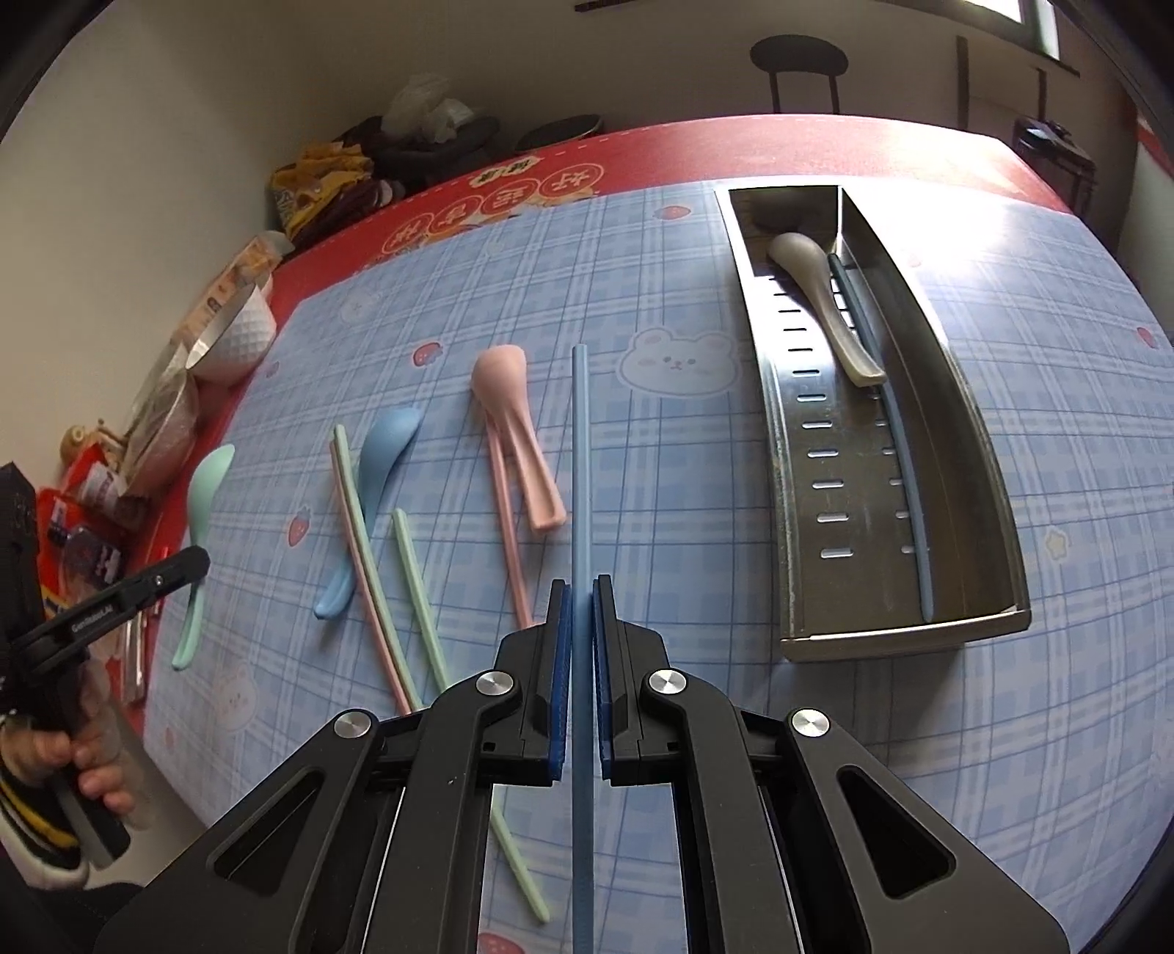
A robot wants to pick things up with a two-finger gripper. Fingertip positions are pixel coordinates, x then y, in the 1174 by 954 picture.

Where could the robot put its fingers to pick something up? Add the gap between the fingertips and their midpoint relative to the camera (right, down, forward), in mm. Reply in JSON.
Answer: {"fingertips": [[789, 303], [851, 299]], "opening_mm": 40, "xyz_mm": [139, -107, 218]}

